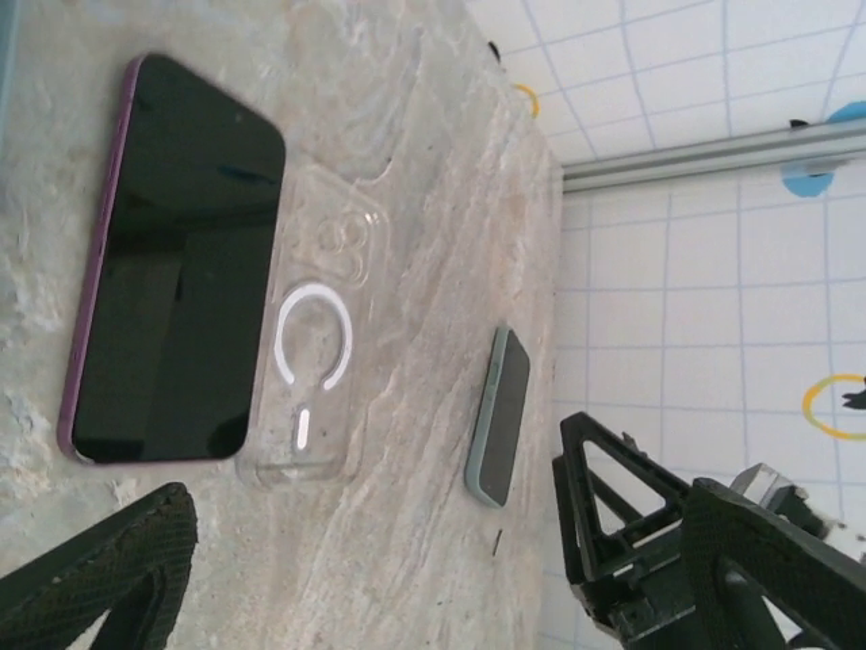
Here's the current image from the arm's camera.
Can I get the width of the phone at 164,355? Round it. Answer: 7 cm
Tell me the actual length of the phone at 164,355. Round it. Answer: 15 cm
